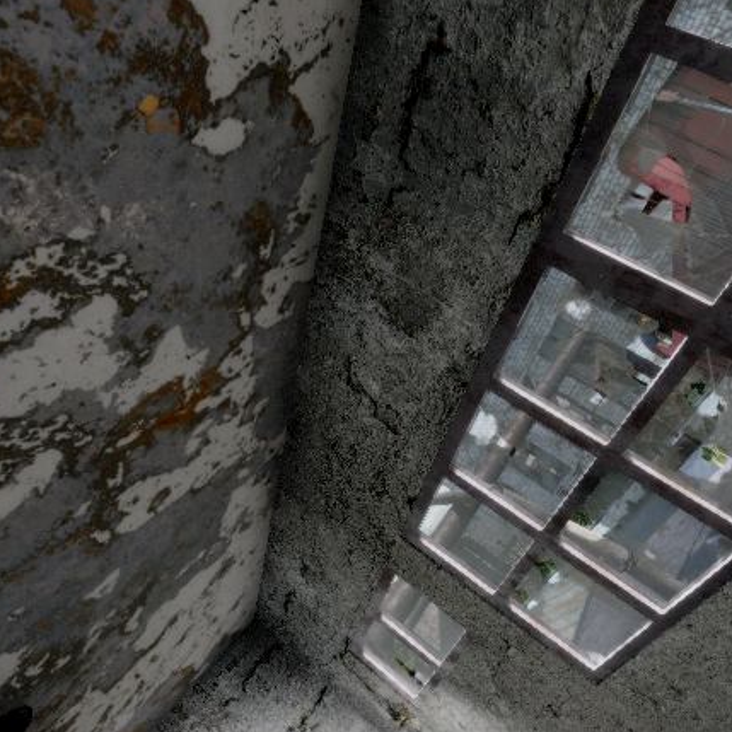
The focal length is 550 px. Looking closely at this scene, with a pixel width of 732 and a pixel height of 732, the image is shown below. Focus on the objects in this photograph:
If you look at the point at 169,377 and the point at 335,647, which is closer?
the point at 169,377

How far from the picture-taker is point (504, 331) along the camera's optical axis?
14.3 ft

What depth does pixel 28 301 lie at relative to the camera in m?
2.95

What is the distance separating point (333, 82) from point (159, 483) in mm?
3692

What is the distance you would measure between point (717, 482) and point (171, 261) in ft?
51.0

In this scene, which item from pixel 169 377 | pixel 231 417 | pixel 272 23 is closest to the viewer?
pixel 272 23

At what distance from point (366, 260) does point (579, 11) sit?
2.44 m

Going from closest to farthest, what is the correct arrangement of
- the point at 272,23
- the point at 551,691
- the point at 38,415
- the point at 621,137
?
the point at 272,23
the point at 38,415
the point at 551,691
the point at 621,137

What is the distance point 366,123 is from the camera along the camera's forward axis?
13.5 ft

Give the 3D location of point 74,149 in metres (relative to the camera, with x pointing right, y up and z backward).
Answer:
(-1.41, 1.06, -2.68)

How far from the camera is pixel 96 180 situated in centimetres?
286

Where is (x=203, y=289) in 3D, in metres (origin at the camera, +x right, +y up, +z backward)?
(-1.18, 0.58, -4.05)

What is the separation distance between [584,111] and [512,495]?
11.1 metres

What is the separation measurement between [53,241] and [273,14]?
1814 millimetres

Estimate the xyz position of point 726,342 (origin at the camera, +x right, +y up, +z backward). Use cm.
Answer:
(232, 16, -340)

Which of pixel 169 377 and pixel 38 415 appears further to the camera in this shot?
pixel 169 377

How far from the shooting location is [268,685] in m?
9.70

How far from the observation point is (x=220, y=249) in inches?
156

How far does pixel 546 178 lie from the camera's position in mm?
3527

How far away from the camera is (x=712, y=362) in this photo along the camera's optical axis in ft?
42.7

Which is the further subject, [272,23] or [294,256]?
[294,256]

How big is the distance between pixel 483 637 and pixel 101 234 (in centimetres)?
585

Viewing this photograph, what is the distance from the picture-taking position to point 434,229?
13.9 ft
